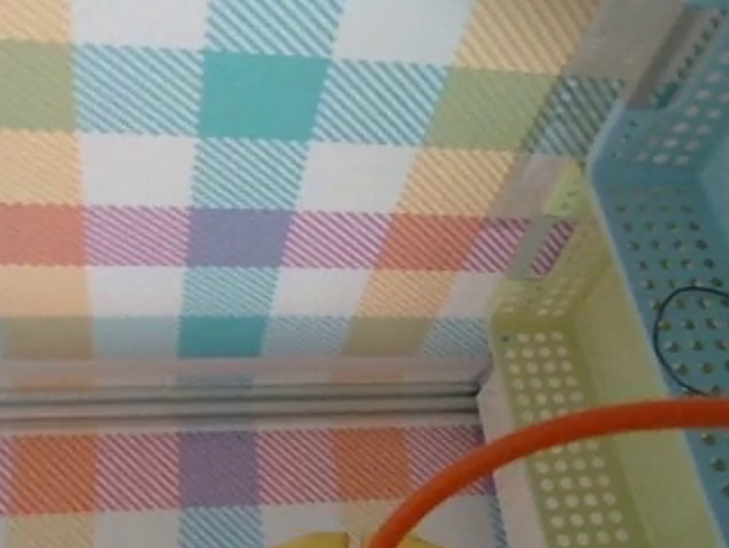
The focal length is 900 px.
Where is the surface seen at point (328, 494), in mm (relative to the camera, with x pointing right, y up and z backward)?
(-40, -244, -1010)

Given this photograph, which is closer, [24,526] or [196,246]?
[196,246]

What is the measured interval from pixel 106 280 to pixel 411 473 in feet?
1.409

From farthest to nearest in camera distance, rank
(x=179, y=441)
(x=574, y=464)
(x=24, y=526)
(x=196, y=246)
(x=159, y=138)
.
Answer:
(x=179, y=441)
(x=24, y=526)
(x=196, y=246)
(x=574, y=464)
(x=159, y=138)

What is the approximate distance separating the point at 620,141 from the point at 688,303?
0.114 m

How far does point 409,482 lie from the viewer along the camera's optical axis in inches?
40.90

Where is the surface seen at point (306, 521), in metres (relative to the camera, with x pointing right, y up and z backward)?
(-0.064, -0.269, -0.987)

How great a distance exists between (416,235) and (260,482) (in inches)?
14.21

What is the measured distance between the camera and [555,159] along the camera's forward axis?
0.750 meters

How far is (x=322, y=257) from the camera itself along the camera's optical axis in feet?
2.734

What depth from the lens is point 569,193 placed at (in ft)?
2.170

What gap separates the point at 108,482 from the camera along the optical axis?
0.963 m

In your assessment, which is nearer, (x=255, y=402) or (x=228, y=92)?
(x=228, y=92)

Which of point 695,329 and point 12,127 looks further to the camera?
point 12,127

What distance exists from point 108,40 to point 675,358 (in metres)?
0.409

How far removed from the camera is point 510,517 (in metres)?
0.949

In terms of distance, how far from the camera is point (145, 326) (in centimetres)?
89.4

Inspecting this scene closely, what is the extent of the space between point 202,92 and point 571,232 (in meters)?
0.301

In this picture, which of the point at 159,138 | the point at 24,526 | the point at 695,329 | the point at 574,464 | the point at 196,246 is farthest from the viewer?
the point at 24,526

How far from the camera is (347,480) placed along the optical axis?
1.025 meters

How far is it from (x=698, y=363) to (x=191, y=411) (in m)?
0.620

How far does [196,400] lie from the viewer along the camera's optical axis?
1.008m

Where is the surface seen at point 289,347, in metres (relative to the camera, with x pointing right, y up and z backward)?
(-0.080, -0.078, -0.968)
